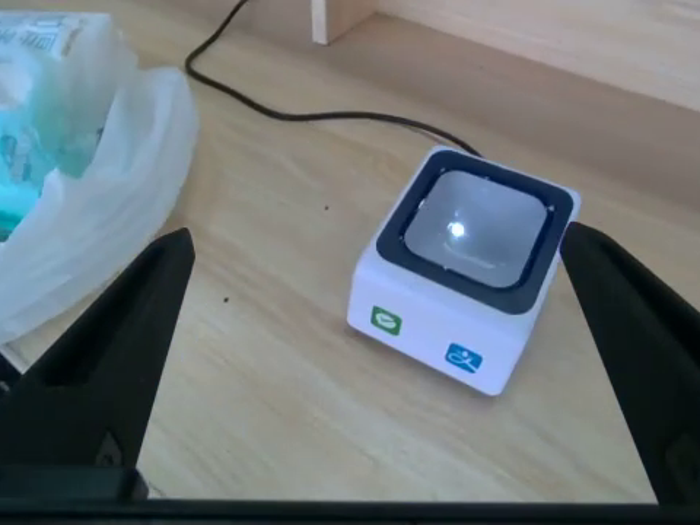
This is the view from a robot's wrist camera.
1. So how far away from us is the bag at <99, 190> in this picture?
The camera is 27.8 cm from the bag at <99, 190>.
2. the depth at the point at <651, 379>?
Around 8.8 cm.
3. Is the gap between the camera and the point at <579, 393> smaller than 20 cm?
nope
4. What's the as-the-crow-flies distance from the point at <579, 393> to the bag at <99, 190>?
I get 30.5 cm.
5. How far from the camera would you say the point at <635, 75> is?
44.8 cm or so.
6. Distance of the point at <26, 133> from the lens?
Approximately 29.6 cm.
